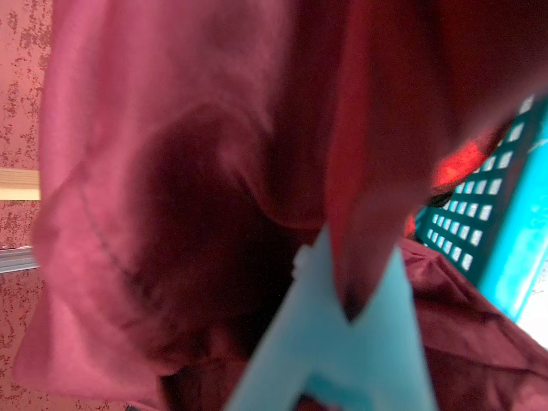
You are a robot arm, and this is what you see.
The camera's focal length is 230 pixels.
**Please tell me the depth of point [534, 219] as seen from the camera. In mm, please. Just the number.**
78

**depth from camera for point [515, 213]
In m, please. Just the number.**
0.081

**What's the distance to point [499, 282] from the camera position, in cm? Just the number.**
8.4

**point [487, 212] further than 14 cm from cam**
nope

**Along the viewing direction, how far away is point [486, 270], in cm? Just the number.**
8.6

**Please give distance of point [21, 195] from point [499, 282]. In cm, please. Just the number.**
45.9

